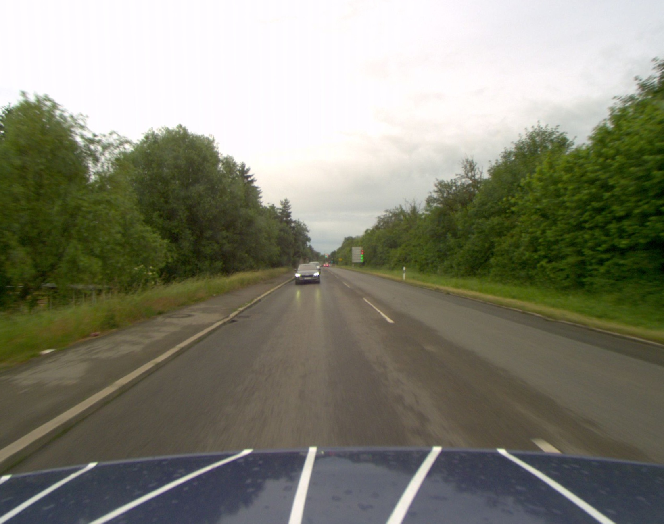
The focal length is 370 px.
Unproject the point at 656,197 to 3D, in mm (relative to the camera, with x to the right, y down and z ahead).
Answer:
(9282, -1858, 11114)

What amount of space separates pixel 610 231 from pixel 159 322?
15480 millimetres

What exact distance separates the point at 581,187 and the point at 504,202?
9.83 m

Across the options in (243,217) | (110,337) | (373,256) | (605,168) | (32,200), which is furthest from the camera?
(373,256)

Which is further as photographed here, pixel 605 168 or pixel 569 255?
pixel 569 255

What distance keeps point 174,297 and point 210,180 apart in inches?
579

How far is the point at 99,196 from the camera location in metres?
10.7

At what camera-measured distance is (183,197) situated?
81.3 feet

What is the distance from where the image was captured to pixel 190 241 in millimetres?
24429

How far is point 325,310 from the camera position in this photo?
1229 centimetres

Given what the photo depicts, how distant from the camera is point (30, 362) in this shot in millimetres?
5652

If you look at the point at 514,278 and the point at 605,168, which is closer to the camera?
the point at 605,168

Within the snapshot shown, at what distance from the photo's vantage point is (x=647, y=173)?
11047 mm

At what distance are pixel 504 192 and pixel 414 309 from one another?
52.2 feet

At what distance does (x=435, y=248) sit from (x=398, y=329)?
1010 inches

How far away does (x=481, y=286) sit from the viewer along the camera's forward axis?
749 inches

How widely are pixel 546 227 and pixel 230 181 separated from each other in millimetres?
19170

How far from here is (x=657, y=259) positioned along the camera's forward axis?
502 inches

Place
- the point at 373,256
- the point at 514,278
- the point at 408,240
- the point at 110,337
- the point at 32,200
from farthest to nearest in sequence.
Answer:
the point at 373,256 > the point at 408,240 > the point at 514,278 > the point at 32,200 > the point at 110,337

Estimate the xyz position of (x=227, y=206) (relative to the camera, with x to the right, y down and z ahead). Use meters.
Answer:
(-7.21, -3.77, 24.73)

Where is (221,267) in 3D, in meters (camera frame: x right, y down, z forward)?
(-7.58, 0.36, 24.53)

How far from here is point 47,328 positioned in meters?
7.07

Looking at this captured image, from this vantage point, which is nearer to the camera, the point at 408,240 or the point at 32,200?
the point at 32,200
